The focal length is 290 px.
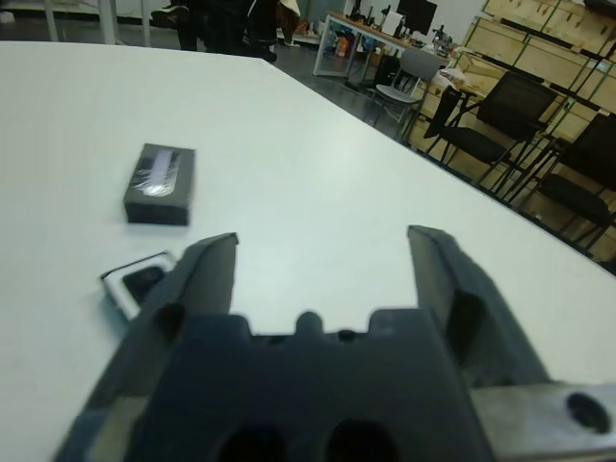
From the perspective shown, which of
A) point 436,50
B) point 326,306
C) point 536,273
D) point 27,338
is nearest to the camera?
point 27,338

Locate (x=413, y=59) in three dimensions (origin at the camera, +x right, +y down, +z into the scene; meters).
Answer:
(0.818, -1.606, 2.433)

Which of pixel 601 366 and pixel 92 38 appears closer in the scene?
pixel 601 366

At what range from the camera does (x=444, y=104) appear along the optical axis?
211.0cm

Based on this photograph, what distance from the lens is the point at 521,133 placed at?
2.025m

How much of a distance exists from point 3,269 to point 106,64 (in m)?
0.481

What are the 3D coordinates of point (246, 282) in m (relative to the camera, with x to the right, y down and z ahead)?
(-0.061, 0.031, 0.247)

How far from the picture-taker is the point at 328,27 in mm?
3483

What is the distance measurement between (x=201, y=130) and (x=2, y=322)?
1.086 ft

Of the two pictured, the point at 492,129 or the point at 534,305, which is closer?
the point at 534,305

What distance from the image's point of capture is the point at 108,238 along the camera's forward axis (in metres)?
0.241

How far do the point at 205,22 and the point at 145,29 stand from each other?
0.746m

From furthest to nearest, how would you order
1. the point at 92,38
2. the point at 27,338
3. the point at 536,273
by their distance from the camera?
the point at 92,38, the point at 536,273, the point at 27,338

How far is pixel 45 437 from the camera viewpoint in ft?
0.461

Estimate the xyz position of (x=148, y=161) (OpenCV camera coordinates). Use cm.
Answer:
(-17.2, -8.7, 29.0)

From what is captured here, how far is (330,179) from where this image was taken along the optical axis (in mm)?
419

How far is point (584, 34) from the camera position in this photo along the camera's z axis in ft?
6.238

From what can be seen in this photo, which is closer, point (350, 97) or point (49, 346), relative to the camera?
point (49, 346)

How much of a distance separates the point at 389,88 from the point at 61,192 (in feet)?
9.287

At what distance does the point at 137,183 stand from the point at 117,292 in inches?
4.77

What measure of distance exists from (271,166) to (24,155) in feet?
0.869

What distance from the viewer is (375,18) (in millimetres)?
3462

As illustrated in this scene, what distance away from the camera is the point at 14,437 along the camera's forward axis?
13.6 cm
